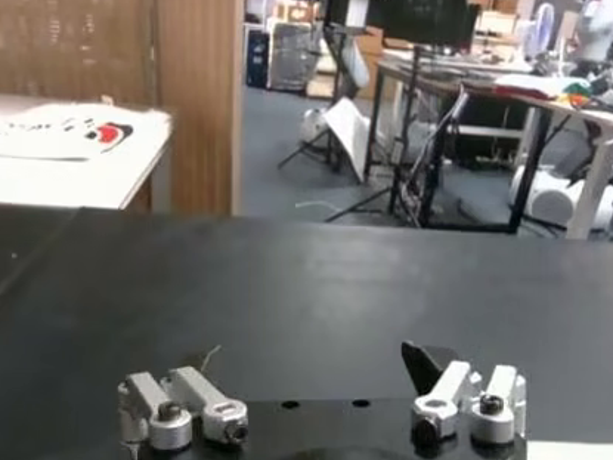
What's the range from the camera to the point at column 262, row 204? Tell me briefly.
Depth: 274.3 centimeters.
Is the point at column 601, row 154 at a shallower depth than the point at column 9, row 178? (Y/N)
N.
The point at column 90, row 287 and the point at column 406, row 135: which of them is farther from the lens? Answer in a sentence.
It would be the point at column 406, row 135.
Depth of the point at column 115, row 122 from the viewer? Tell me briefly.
Looks like 82.5 centimeters.
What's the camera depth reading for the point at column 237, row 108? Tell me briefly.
Roughly 91.5 centimeters from the viewpoint.
